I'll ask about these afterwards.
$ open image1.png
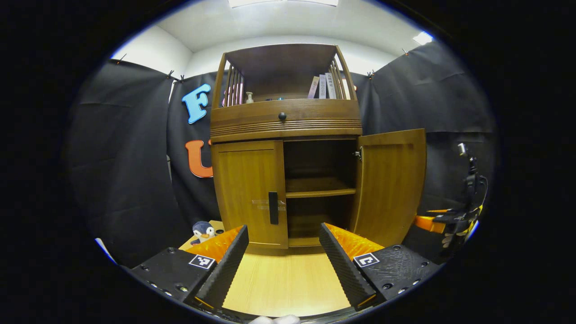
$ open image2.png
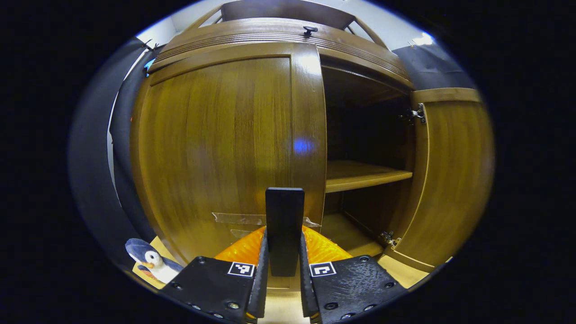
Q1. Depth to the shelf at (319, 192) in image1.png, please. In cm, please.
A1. 48.6 cm

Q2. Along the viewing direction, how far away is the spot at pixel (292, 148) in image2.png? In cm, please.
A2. 14.4 cm

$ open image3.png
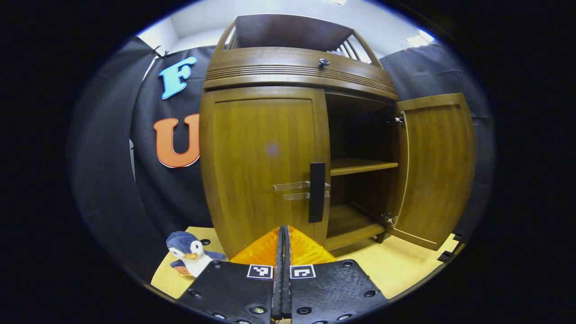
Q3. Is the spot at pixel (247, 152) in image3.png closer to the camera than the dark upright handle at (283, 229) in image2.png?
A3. Nope

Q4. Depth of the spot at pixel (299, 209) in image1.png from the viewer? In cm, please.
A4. 81.7 cm

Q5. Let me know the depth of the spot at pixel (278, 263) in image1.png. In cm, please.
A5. 47.7 cm

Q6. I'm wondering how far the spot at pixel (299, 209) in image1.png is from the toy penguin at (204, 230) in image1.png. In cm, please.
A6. 54.4 cm

